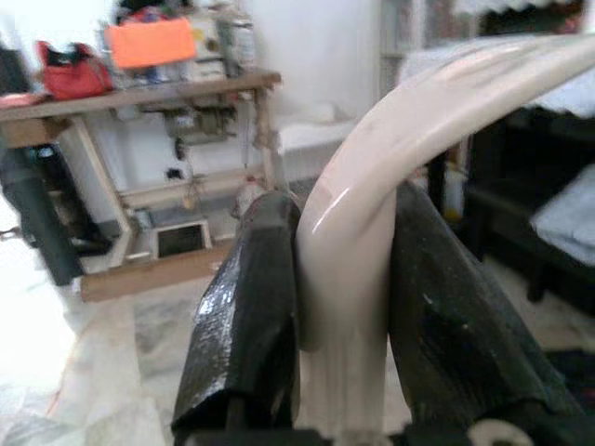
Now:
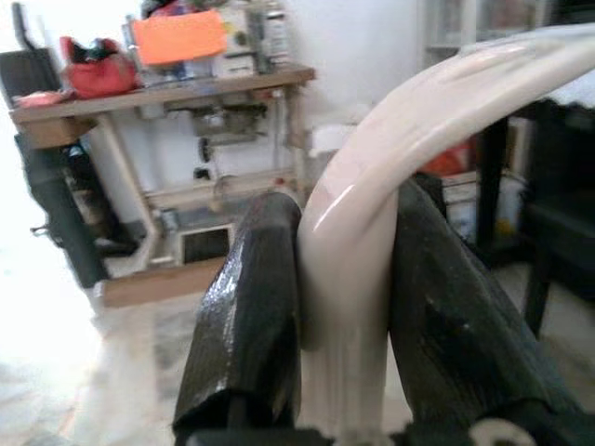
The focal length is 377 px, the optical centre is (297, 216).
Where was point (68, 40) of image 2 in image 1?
[41, 43]
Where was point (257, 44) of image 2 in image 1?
[227, 50]
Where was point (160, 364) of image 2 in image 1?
[141, 349]
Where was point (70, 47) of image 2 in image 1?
[43, 50]
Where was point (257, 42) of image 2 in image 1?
[227, 48]
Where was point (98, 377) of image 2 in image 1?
[81, 364]
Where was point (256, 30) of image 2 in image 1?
[225, 37]
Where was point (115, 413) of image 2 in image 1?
[101, 393]
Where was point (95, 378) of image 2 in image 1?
[78, 365]
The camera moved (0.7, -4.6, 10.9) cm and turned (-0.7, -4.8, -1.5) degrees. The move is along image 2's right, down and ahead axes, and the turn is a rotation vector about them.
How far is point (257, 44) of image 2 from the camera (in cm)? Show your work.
In image 1: (227, 50)
Lens distortion: small
Corrected for the turn = (227, 50) rotated by (0.7, 4.8, 1.5) degrees = (263, 45)
Parallax in x = 263 − 257 = 6 px, too small to triangulate
Depth by eye ≈ 129.1 cm
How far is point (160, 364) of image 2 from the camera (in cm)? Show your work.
In image 1: (141, 349)
Lens distortion: small
Corrected for the turn = (141, 349) rotated by (0.7, 4.8, 1.5) degrees = (174, 336)
Parallax in y = 336 − 364 = -28 px
Pixels from centre = 336 − 216 = 120 px
Depth = (focal length × move down − pixels from centre × move ahead) ÷ parallax = (377 × (-4.6) − 120 × 10.9) ÷ (-28) = (-1734.2 − 1308) ÷ (-28) = -3042.2 ÷ (-28) = 108.6 cm
